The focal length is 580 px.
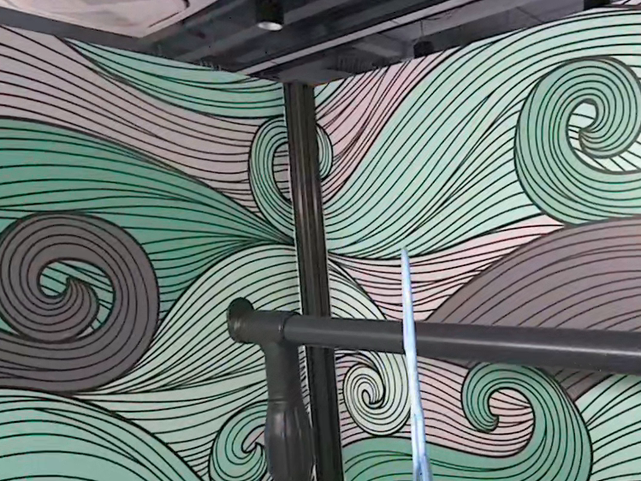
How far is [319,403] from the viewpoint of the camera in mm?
791

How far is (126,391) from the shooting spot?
2.140ft

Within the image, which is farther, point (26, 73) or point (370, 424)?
point (370, 424)

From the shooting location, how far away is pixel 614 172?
1.724ft

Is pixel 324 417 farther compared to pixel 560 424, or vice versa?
pixel 324 417

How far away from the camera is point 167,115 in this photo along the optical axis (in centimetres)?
69.4

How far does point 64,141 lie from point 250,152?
21.8cm

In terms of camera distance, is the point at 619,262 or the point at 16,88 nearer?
the point at 619,262

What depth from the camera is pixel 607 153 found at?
1.740 feet

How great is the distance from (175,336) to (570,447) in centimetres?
45.9

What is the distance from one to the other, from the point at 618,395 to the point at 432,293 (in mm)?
240

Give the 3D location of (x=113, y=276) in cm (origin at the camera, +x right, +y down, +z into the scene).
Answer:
(-20.5, 4.0, 64.7)

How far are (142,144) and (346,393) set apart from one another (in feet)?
1.24

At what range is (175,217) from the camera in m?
0.70

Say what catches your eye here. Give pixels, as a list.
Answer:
- blue wire [418, 435]

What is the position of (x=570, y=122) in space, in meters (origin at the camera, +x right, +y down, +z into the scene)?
(0.251, -0.109, 0.556)

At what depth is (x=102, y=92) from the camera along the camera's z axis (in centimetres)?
64.4

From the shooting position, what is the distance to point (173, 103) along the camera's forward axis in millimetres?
698
